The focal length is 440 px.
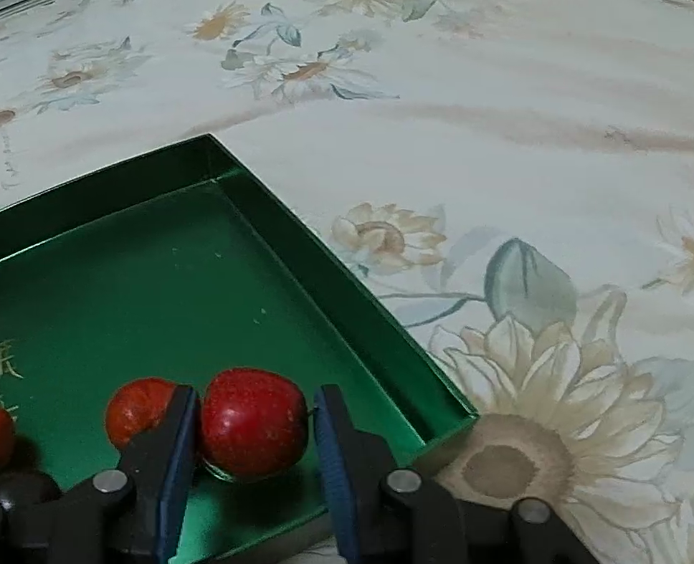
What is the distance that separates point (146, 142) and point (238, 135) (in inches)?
2.69

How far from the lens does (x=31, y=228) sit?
0.681 feet

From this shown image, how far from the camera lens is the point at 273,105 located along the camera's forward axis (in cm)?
31.6

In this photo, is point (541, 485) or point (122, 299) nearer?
point (541, 485)

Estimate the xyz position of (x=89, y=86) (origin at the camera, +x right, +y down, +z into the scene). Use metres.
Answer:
(-0.265, -0.214, 0.380)

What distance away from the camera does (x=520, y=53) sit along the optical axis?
0.355 meters

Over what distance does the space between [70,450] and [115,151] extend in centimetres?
22.3

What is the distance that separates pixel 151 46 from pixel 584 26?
49.8 cm

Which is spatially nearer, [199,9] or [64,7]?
[199,9]

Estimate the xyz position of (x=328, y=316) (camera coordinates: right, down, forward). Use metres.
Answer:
(-0.008, 0.014, 0.185)

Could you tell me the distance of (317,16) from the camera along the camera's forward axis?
0.437 meters

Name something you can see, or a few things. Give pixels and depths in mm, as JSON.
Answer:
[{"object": "red fruit", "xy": [254, 423], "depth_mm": 102}, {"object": "floral bedspread", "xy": [555, 125], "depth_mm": 285}]

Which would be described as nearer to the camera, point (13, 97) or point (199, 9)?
point (13, 97)

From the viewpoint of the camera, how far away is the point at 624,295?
0.181 metres

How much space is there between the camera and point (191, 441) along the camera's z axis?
0.310ft

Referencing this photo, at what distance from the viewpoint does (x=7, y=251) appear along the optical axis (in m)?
0.203

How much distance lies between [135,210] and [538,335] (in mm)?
225

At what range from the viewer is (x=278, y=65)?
372 millimetres
